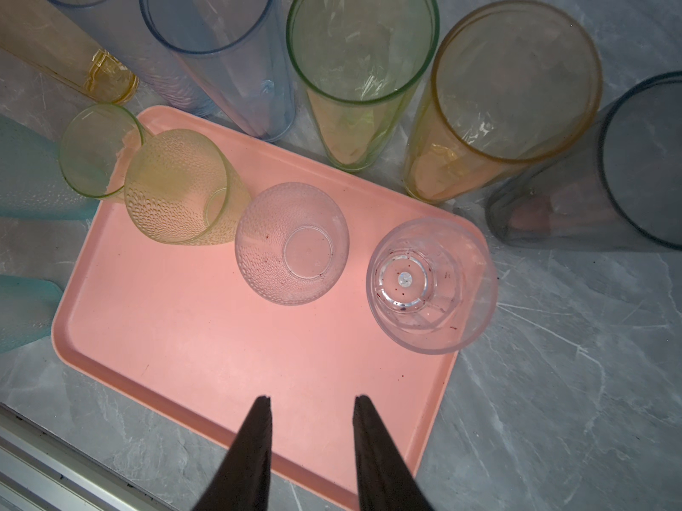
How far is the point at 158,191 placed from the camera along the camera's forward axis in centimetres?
19.3

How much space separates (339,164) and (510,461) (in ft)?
0.98

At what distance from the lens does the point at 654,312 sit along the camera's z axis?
0.934ft

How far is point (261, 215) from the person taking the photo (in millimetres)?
191

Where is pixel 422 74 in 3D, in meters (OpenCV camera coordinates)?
(0.041, -0.088, 0.151)

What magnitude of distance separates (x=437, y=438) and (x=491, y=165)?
9.36 inches

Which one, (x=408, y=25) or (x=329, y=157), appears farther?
(x=329, y=157)

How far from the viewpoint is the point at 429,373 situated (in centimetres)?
28.0

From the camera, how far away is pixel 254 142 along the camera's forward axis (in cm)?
28.6

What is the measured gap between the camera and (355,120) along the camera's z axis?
17.2 cm

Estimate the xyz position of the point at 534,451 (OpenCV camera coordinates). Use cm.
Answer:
(17.4, 16.6, 27.9)

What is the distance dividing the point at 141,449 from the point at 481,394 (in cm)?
33.9

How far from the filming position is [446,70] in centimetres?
16.6

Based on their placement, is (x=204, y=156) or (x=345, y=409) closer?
(x=204, y=156)

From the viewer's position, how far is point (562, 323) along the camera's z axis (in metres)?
0.28

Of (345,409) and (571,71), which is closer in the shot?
(571,71)

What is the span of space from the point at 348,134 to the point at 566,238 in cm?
15.6
